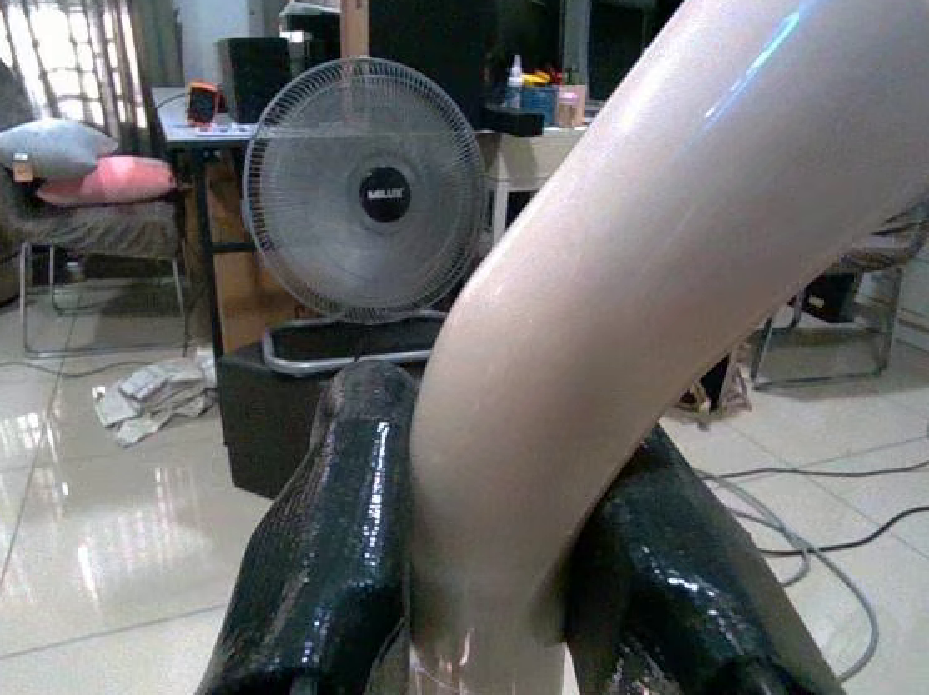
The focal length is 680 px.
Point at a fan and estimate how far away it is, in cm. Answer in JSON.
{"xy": [364, 170], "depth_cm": 107.1}
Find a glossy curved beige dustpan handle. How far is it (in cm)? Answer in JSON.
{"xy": [579, 290], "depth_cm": 5.9}
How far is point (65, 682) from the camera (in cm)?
93.5
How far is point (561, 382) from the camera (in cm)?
6.0
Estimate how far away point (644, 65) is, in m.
0.06
